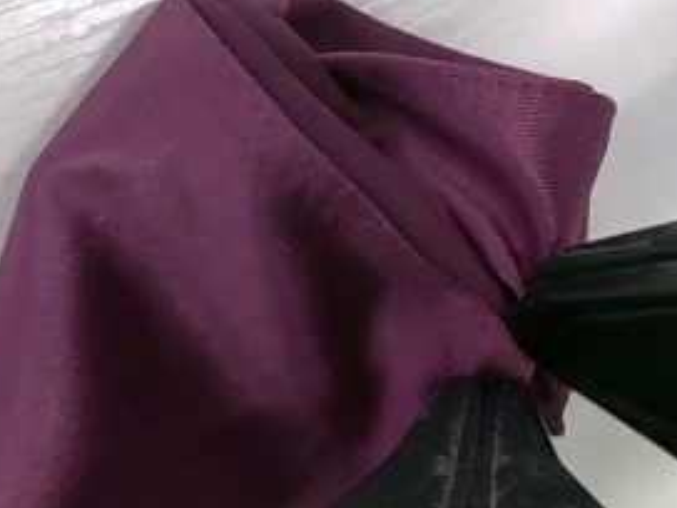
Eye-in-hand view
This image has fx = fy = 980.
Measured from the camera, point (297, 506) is 167 mm away.
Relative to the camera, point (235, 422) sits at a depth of 159 mm.
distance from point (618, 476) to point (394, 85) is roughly 103 mm
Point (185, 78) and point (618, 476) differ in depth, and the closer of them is point (185, 78).
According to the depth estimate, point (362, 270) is 151 mm from the camera.
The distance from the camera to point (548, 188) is 147 mm.
